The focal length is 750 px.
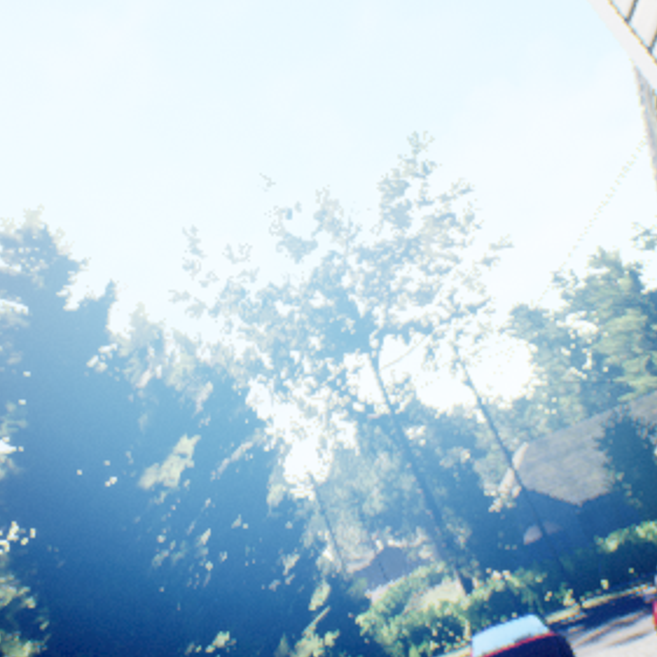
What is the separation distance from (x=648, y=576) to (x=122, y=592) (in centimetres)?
3106

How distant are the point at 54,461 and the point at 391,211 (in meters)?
29.4

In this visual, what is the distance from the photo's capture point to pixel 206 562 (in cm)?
1184

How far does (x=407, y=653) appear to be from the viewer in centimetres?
3707

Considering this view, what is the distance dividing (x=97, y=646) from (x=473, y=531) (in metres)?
26.1

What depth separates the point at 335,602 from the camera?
2138 cm

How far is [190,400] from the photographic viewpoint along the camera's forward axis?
17299 millimetres

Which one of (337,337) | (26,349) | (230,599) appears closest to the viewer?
(26,349)

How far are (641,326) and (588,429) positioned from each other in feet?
101

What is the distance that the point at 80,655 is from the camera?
993 cm

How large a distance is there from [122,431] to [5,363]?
7.34 ft

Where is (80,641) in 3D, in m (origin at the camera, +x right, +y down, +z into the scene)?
(-3.53, 4.24, 10.85)

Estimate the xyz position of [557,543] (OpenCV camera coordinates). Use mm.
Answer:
(12353, 11469, 46093)

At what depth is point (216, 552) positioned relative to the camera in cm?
1652

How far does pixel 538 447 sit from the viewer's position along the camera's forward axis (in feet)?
173

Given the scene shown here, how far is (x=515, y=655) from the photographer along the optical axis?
14.5 m

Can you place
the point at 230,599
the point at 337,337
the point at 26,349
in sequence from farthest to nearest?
the point at 337,337, the point at 230,599, the point at 26,349

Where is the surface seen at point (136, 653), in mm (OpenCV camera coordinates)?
(-2752, 4393, 10962)

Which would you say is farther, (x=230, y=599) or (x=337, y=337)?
(x=337, y=337)

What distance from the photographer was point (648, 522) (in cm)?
3492

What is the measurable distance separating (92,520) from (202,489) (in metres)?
5.41

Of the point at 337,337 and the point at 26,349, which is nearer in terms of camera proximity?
the point at 26,349

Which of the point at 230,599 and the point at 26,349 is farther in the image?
the point at 230,599
